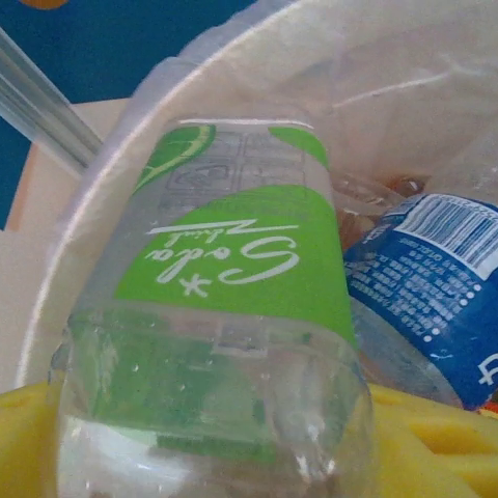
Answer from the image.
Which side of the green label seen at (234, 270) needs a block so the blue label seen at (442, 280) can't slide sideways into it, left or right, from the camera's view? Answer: right
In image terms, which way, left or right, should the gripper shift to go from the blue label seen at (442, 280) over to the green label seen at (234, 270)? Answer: left
